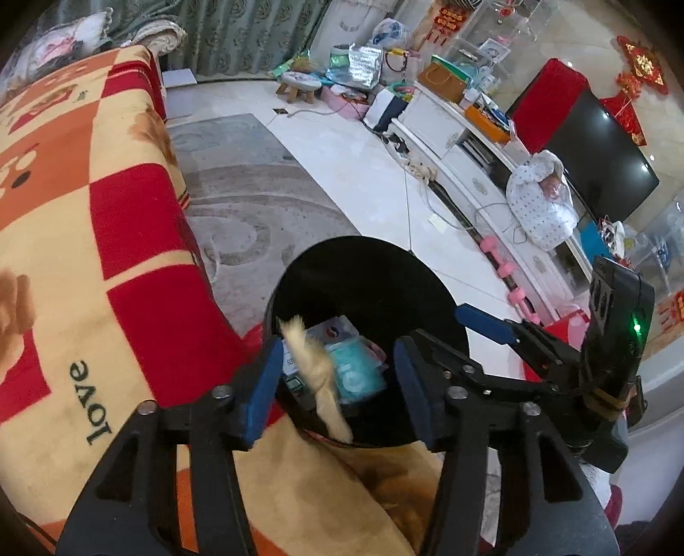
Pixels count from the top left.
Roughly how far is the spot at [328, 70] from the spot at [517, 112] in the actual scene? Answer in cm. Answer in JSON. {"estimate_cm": 135.6}
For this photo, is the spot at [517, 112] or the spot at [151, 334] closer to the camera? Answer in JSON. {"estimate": "spot at [151, 334]"}
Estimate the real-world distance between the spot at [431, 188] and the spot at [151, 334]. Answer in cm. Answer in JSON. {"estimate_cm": 154.7}
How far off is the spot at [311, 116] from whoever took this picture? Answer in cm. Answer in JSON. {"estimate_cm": 137.0}
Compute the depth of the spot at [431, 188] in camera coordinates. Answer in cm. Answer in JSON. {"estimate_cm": 141.3}
